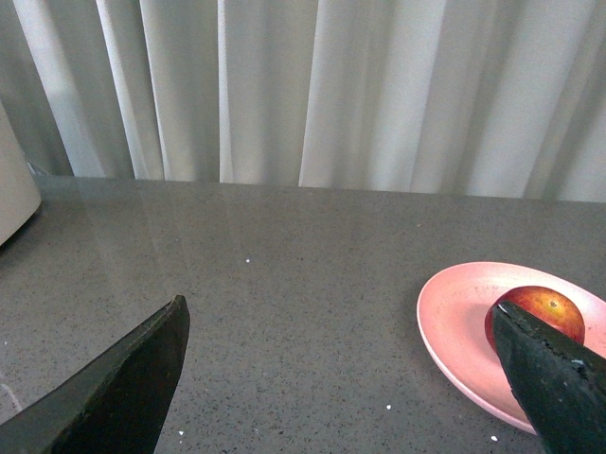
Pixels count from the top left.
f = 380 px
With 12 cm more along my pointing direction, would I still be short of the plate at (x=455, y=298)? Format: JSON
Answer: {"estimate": true}
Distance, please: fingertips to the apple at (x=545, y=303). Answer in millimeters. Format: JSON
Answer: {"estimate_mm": 324}
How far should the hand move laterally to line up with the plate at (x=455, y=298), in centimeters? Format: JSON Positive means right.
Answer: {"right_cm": 17.6}
